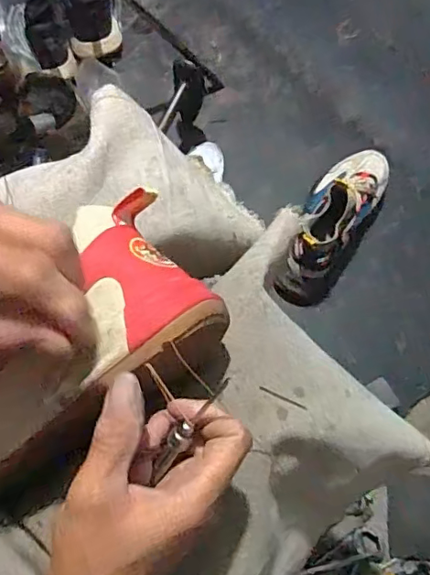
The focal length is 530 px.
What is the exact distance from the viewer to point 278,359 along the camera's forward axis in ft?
1.243

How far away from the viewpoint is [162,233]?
415 millimetres

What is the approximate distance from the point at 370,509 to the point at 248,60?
2.466ft

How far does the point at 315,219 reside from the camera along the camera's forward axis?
2.472 ft

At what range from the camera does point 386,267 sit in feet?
2.853

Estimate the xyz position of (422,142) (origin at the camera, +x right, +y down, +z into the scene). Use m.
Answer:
(0.350, -0.246, 0.917)

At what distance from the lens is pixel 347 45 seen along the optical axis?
96.8cm

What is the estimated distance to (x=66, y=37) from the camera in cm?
84.7

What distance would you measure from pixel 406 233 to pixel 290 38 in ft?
1.312

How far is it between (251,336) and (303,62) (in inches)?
28.58

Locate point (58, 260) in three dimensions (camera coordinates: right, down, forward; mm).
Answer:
(-71, -12, 238)

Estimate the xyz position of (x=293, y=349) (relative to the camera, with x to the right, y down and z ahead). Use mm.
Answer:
(56, 44, 386)

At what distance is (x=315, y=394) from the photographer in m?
0.382

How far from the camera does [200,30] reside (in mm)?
938

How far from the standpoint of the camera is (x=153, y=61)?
92.2cm
